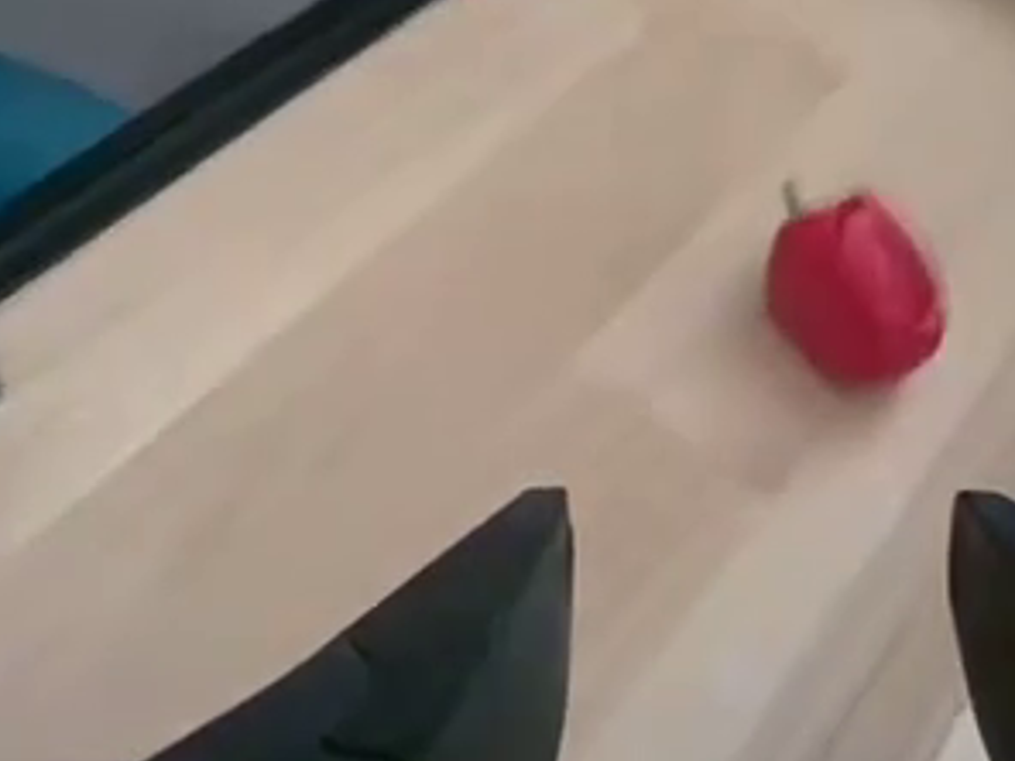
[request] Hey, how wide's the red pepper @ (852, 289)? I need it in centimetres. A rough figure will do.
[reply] Looks like 3 cm.
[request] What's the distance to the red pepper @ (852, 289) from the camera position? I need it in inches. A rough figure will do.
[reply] 8 in.
